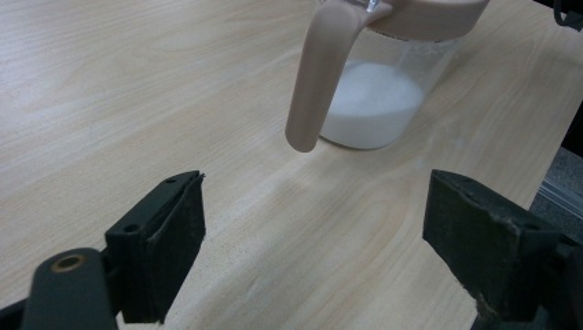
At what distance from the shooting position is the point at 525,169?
192mm

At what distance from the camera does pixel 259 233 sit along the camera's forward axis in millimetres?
145

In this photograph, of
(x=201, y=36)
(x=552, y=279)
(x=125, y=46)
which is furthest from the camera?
(x=201, y=36)

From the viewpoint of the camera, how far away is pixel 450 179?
87mm

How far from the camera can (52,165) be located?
0.499 feet

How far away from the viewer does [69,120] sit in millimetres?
171

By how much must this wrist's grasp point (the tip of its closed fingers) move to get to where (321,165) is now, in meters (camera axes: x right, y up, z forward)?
(0.007, 0.006, 0.062)

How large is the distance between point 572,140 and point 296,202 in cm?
92.3

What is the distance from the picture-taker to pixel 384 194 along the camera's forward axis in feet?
0.551

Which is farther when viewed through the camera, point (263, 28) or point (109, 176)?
point (263, 28)

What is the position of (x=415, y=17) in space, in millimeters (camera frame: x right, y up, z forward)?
(48, 57, 114)

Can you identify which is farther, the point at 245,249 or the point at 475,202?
the point at 245,249

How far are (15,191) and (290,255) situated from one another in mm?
135

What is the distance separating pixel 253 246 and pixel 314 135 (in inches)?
2.35

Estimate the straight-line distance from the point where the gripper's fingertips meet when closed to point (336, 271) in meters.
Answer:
0.051

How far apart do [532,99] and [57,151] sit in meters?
0.334

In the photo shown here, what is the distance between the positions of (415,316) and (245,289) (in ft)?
0.249

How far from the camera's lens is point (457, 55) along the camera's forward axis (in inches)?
10.42

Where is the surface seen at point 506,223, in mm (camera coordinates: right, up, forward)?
(49, -13, 66)

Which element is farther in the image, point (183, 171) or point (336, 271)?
point (183, 171)

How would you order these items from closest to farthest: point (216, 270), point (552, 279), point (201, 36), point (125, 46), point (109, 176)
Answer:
point (552, 279)
point (216, 270)
point (109, 176)
point (125, 46)
point (201, 36)

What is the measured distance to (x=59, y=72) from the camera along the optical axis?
192 millimetres

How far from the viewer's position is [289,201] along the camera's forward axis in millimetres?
157

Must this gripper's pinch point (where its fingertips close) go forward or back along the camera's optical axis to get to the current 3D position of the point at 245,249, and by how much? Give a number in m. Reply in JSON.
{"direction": "forward", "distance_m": 0.026}

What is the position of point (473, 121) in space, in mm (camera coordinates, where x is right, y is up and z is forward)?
(133, 31, 214)

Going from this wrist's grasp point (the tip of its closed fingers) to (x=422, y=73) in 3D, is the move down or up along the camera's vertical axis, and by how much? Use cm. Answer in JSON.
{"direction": "up", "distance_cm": 5.1}

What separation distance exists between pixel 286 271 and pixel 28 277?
4.10 inches
